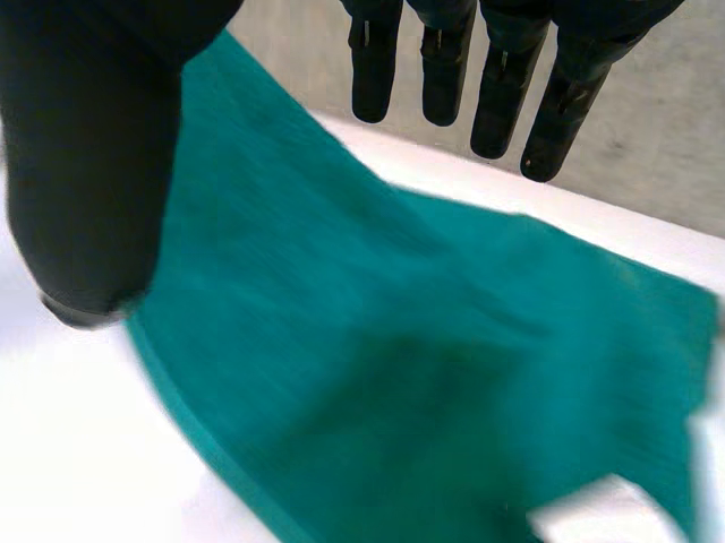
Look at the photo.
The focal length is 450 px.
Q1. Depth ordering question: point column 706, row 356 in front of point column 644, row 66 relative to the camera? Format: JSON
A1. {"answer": true}

